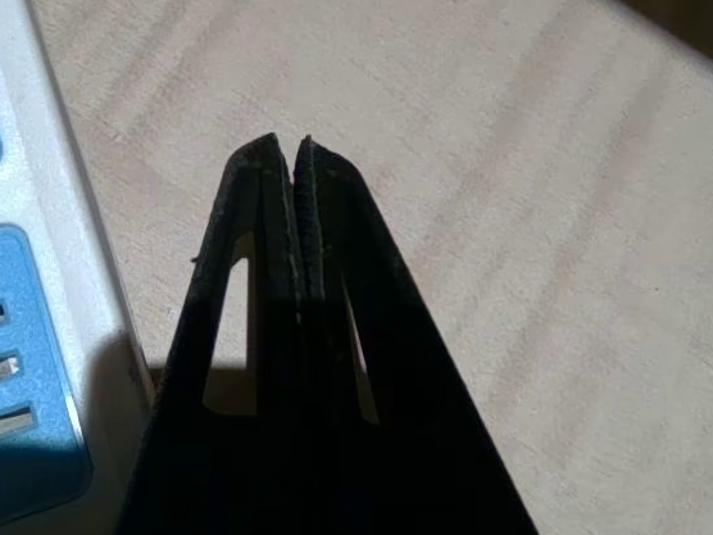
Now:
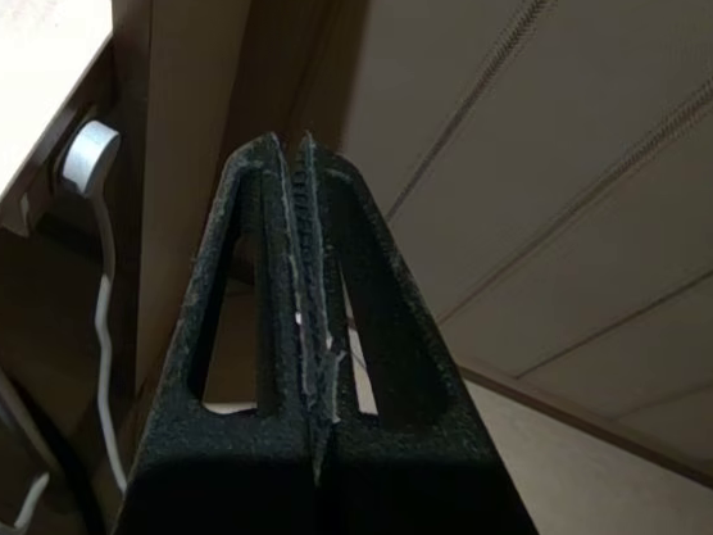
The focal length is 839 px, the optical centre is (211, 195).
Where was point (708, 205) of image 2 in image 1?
out of view
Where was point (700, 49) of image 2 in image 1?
out of view
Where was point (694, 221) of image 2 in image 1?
out of view
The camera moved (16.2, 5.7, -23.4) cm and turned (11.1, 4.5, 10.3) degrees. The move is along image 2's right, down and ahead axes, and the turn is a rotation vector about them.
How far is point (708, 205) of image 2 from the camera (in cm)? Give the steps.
Same point in image 1: out of view, so can't triangulate
Depth by eye ≈ 66.0 cm
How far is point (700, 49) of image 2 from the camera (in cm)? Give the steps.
Same point in image 1: out of view, so can't triangulate
Depth by eye ≈ 53.8 cm
